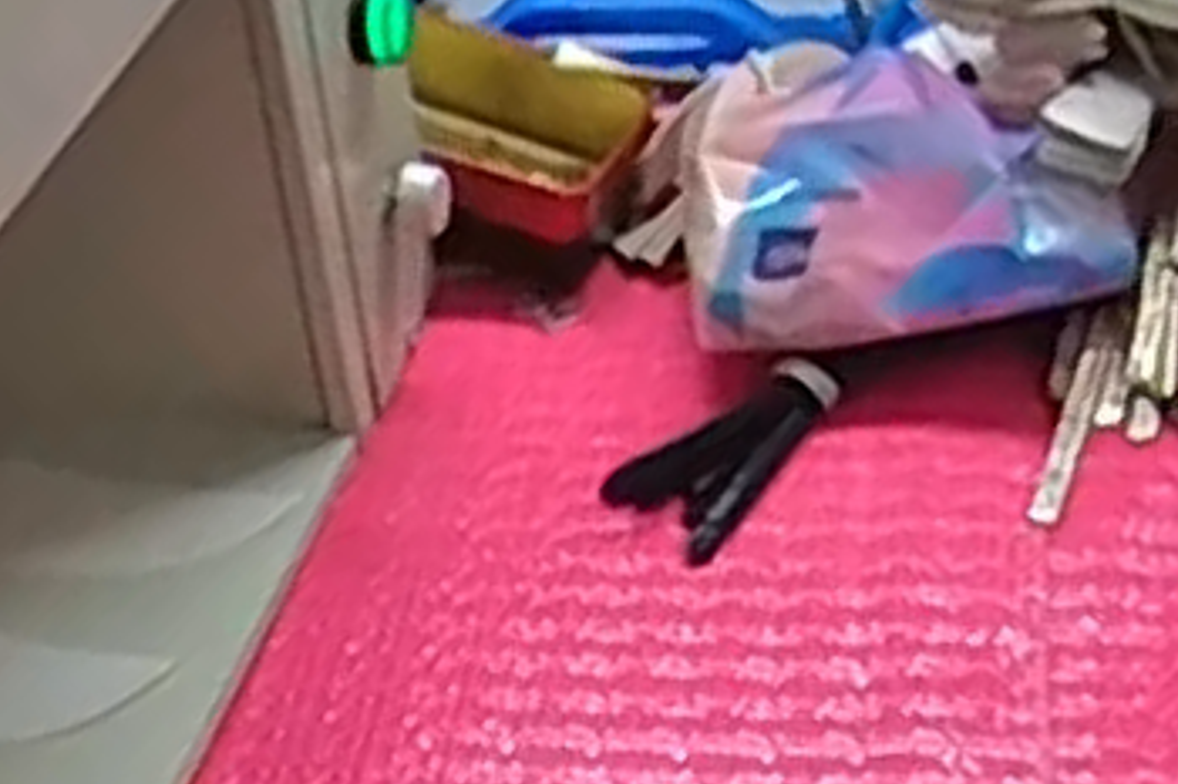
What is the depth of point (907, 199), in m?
0.686
